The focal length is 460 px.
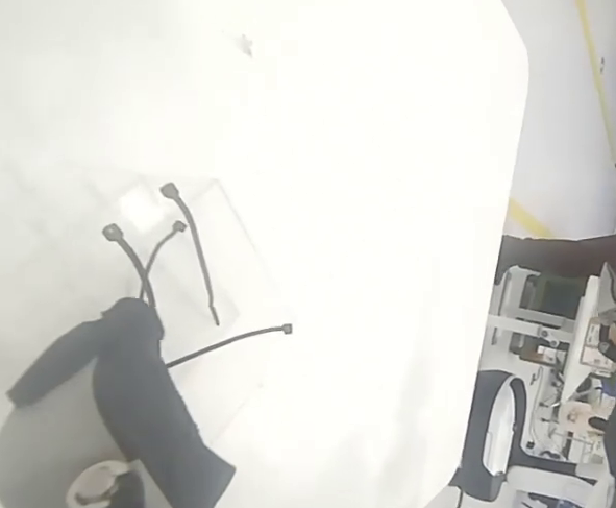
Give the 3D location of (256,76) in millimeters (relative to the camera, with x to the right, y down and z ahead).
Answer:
(-20, -87, 274)

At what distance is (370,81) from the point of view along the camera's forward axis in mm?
352

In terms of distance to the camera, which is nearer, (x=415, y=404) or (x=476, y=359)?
(x=415, y=404)

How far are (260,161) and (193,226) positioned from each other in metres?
0.057

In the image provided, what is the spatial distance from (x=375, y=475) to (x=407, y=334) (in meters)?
0.143

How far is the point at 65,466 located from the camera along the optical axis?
8.8cm

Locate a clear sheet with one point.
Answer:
(236, 226)

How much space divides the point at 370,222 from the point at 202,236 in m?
0.156

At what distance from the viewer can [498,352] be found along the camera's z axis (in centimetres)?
289.9

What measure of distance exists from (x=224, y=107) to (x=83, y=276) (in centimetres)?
10.6

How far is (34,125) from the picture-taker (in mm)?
200

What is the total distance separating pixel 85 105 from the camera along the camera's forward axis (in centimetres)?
21.3

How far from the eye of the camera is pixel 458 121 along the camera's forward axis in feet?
1.532

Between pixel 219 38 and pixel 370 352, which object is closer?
pixel 219 38

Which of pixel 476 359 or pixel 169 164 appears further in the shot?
pixel 476 359

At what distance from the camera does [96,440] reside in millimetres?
90

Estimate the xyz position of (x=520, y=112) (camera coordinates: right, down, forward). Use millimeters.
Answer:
(283, -179, 599)

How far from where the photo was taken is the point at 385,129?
0.373 meters
